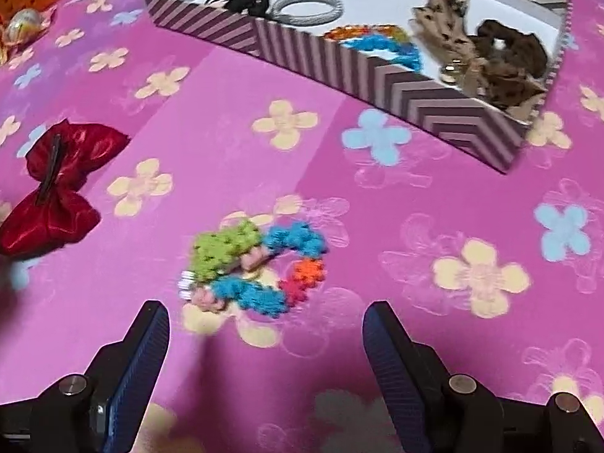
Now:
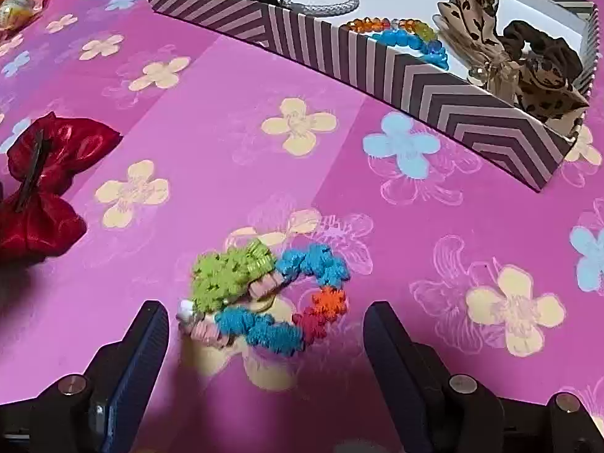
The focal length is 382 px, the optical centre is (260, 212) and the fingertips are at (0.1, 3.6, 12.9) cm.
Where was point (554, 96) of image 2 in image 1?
[517, 86]
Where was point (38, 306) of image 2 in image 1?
[57, 286]
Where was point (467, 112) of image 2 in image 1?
[434, 105]
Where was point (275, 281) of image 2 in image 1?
[262, 253]
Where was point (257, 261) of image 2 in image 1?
[246, 235]
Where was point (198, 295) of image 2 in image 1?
[196, 266]
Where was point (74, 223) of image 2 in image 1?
[89, 213]
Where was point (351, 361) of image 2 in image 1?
[329, 321]
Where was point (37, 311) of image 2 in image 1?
[56, 291]
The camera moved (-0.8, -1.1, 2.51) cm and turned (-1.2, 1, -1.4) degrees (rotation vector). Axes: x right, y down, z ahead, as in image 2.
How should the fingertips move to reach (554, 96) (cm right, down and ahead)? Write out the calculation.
Same point in image 1: (517, 86)
Lens distortion: too large to triangulate
Estimated depth ≈ 13.2 cm
Right of the camera ≈ 13.7 cm
Down from the camera ≈ -5.4 cm
From the fingertips = (right, down, depth) - fingertips = (13.7, -5.4, 13.2) - (0.1, 3.6, 12.9) = (13.6, -9.0, 0.3) cm
Is that point where the fingertips would close? no
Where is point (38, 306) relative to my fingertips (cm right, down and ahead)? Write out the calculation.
Same point in image 1: (57, 286)
Lens distortion: too large to triangulate
Estimated depth ≈ 15.3 cm
Right of the camera ≈ -10.4 cm
Down from the camera ≈ 4.4 cm
From the fingertips = (right, down, depth) - fingertips = (-10.4, 4.4, 15.3) - (0.1, 3.6, 12.9) = (-10.5, 0.8, 2.4) cm
Is that point where the fingertips would close? no
